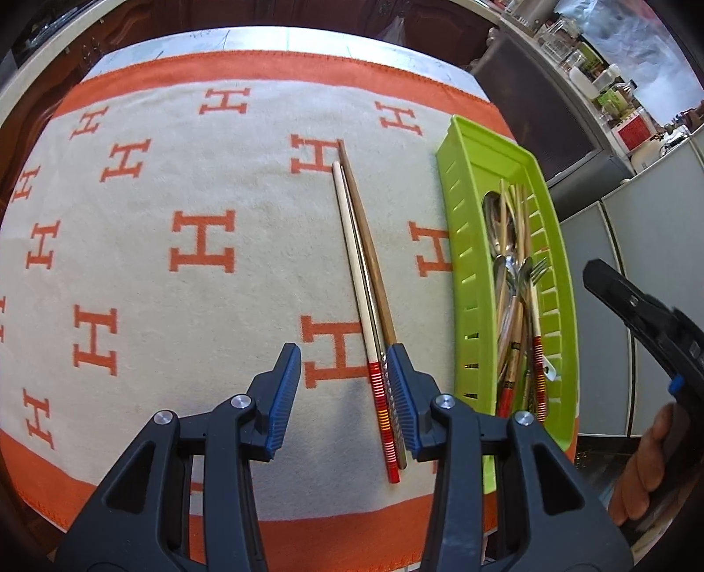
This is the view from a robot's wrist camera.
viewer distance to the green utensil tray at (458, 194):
7.8 in
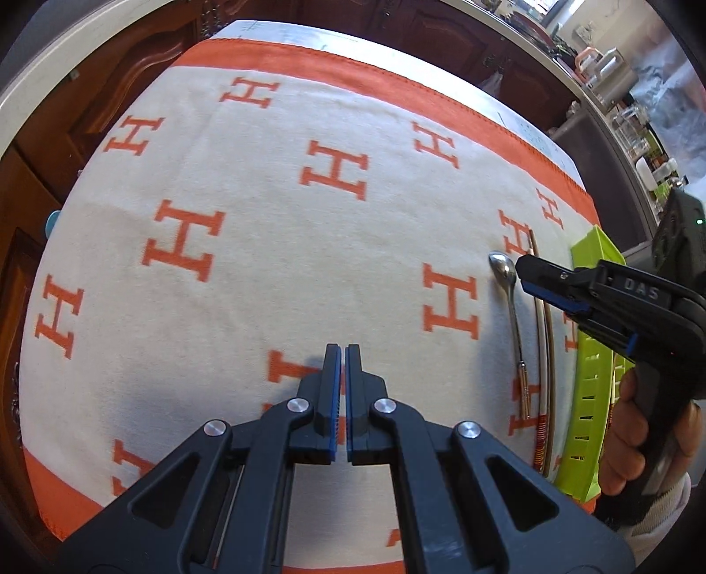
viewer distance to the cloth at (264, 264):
5.8 in
